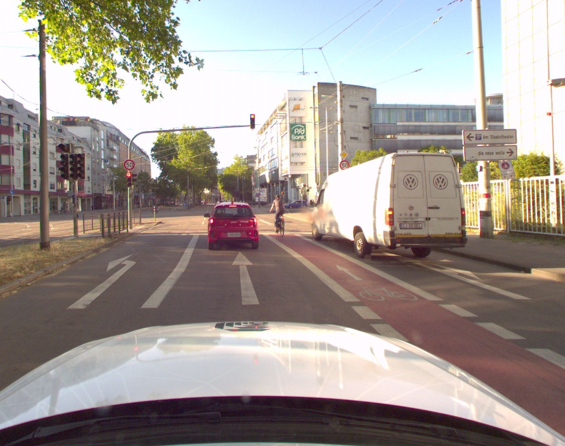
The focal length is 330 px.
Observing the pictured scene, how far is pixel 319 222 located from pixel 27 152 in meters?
55.5

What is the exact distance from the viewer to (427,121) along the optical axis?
74500mm

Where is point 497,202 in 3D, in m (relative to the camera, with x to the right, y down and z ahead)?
(8.63, -0.90, 14.80)

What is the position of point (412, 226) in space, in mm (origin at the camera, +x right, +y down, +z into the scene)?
(2832, 52, 7876)

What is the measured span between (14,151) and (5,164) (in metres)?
4.09

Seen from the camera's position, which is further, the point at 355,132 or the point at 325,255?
the point at 355,132

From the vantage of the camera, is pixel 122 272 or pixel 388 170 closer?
pixel 122 272

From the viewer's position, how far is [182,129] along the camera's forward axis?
56.9ft

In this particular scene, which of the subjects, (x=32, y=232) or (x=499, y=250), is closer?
(x=499, y=250)

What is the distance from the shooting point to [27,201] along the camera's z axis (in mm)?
46367

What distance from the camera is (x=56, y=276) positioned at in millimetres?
6191

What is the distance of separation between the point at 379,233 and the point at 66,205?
233 ft

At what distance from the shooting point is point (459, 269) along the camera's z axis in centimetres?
782

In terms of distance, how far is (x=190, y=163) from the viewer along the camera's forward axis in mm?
66329

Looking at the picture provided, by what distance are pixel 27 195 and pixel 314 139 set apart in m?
54.1

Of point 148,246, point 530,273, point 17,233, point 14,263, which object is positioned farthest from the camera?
point 17,233

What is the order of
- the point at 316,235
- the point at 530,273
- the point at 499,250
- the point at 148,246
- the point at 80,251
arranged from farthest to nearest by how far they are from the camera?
the point at 316,235 > the point at 148,246 > the point at 499,250 > the point at 80,251 > the point at 530,273

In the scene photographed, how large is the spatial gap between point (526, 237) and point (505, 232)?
0.85 m

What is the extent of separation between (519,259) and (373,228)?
3364 millimetres

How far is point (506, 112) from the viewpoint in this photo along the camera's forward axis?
106ft

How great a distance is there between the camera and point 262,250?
1002 cm

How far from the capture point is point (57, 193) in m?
54.3

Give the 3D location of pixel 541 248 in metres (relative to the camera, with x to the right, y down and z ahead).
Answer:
(6.79, 0.63, 9.90)
